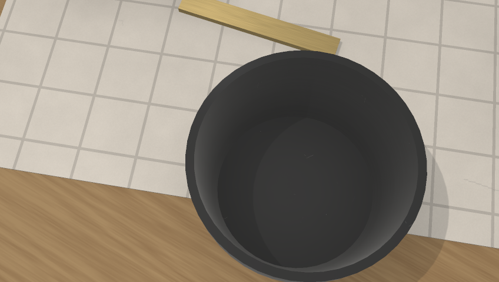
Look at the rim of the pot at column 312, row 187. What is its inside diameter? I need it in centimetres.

11.4

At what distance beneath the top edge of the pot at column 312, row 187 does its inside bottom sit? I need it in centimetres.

6.9

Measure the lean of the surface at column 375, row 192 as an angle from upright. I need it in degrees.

14

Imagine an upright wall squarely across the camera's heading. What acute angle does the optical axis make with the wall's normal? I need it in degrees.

71

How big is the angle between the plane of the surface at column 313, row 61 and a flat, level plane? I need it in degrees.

90

